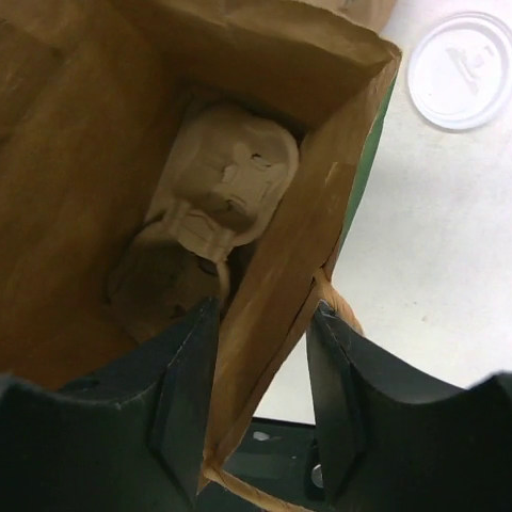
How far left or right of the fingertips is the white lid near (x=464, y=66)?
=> 172 millimeters to the right to line up with the white lid near (x=464, y=66).
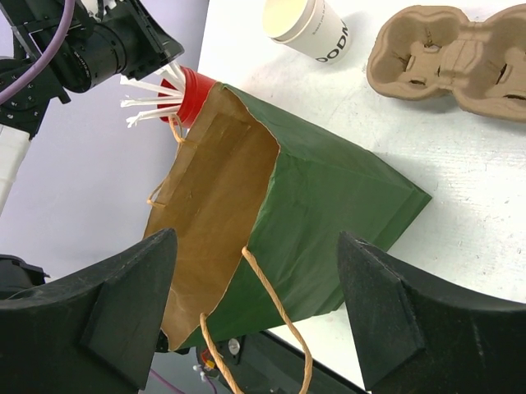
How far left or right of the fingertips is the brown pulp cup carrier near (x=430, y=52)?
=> 212 millimeters to the right to line up with the brown pulp cup carrier near (x=430, y=52).
